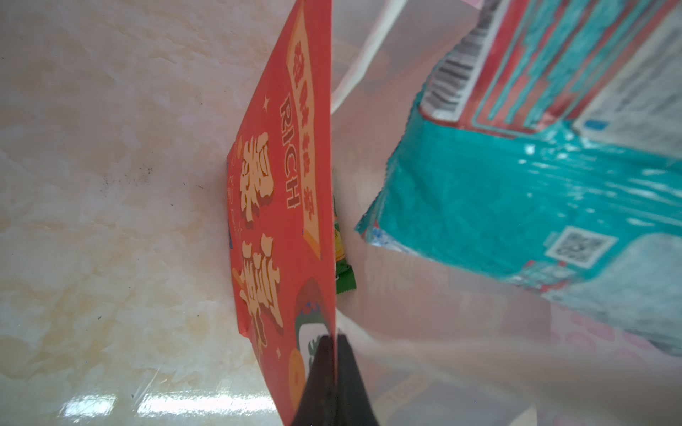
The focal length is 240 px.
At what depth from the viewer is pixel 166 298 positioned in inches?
10.26

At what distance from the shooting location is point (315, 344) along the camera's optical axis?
0.312 feet

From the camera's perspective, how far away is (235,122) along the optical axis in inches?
13.11

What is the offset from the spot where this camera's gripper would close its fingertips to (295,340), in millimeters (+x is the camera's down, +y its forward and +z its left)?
(7, 20, 17)

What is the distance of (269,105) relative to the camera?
5.10 inches

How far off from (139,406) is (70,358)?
7.5 centimetres

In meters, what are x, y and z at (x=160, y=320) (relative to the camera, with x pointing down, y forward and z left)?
(0.108, 0.255, 0.184)

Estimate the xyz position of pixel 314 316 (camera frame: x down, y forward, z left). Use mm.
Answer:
(39, 95, 7)

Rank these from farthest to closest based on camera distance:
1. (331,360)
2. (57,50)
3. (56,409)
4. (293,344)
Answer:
(57,50) > (56,409) > (293,344) > (331,360)

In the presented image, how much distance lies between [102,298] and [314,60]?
297mm

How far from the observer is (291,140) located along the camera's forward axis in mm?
106

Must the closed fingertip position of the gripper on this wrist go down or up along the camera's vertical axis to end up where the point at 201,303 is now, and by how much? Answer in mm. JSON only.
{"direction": "down", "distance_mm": 48}

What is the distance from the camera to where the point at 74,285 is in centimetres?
22.6

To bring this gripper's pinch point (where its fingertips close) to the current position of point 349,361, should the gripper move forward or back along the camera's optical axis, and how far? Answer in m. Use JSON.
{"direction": "back", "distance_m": 0.018}

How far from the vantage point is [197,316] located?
0.894ft

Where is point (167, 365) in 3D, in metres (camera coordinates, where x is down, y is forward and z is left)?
(0.152, 0.251, 0.175)

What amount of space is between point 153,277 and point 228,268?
0.076 m

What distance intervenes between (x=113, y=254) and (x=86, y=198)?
2.31 inches

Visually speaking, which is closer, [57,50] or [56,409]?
[56,409]

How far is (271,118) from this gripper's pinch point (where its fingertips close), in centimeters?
10.9

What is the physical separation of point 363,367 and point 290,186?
0.197 m

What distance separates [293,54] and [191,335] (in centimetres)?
28.9

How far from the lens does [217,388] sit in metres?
0.271

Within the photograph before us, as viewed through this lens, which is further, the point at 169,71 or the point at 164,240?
the point at 169,71

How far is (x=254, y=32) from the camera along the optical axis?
1.227ft

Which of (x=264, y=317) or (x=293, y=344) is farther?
(x=264, y=317)

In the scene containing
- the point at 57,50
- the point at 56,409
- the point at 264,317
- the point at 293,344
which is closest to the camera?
the point at 293,344
